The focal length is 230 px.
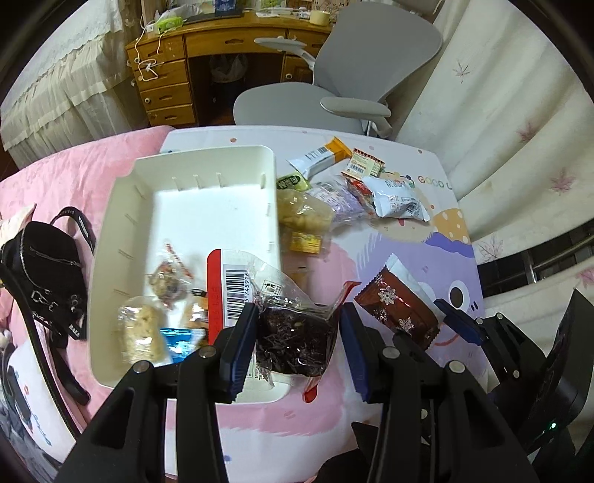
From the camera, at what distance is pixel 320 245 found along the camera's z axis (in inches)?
12.85

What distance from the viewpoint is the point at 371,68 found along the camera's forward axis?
0.545 metres

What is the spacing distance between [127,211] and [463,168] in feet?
2.236

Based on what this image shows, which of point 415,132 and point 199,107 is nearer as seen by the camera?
point 415,132

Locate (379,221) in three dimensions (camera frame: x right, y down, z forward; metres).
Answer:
(0.144, -0.052, 0.375)

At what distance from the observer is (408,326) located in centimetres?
15.5

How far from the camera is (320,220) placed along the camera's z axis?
0.312 m

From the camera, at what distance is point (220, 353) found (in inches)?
3.03

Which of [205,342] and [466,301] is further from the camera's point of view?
[466,301]

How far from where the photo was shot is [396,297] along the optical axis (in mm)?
157

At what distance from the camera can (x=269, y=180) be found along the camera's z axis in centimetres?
30.1

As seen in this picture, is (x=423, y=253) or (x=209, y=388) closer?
(x=209, y=388)

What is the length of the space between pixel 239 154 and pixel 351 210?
0.181 meters

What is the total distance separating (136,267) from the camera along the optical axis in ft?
0.956

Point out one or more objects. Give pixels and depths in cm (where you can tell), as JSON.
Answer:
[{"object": "white plastic bin", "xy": [208, 174], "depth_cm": 32.5}, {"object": "black bag", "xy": [45, 271]}, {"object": "wooden desk", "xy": [208, 48]}, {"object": "grey office chair", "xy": [352, 85], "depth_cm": 63.3}]

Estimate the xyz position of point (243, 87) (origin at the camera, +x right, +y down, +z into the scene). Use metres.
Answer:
(-0.364, -1.130, 1.246)

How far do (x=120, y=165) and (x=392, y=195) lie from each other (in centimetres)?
69.3

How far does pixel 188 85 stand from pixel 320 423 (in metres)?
1.416
